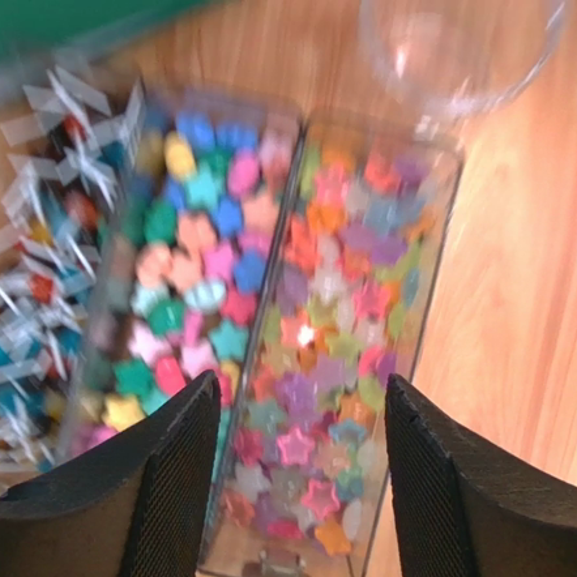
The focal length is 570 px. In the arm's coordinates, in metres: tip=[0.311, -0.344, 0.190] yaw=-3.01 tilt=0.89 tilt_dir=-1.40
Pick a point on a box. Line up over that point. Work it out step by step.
Box: at (375, 179)
Where the gripper would land: (317, 356)
Gap right in the picture ≈ 0.031 m
Gap up in the picture ≈ 0.101 m
Picture right, in the arm's axes = (cos(yaw), sin(yaw)) = (cos(-3.01), sin(-3.01)) = (-0.991, -0.131)
Picture up, in the arm's axes = (-sin(yaw), cos(yaw)) = (0.131, -0.991)
Move = gap right * picture right + gap up * picture up = 0.031 * (-0.991, -0.131) + 0.101 * (0.131, -0.991) = (-0.017, -0.104) m
Target = tip + move = (0.311, -0.344) + (-0.017, -0.104) = (0.294, -0.448) m
Length of the move = sqrt((-0.017)^2 + (-0.104)^2) = 0.105 m
Lined up before moving (within 0.02 m)? 0.105 >= 0.02, so no
